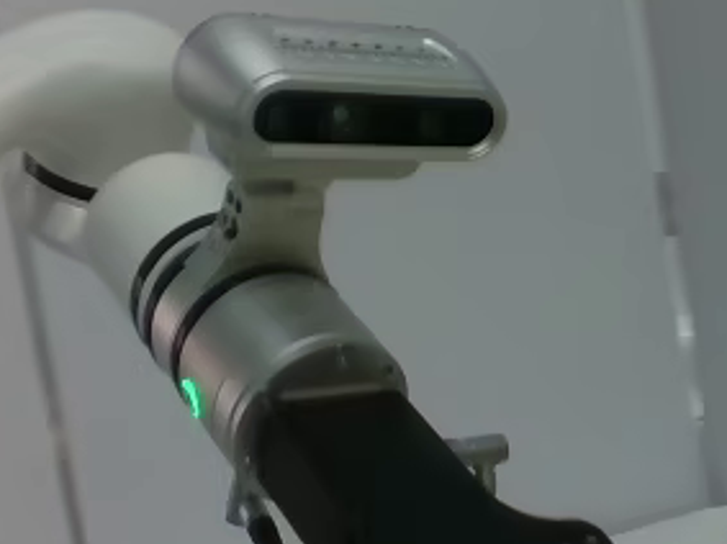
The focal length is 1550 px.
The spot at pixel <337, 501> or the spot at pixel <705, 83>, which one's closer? The spot at pixel <337, 501>.
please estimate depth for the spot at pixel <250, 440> 46.4 cm.
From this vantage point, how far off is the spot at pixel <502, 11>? 97.4 cm.
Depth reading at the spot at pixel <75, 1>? 89.7 cm.
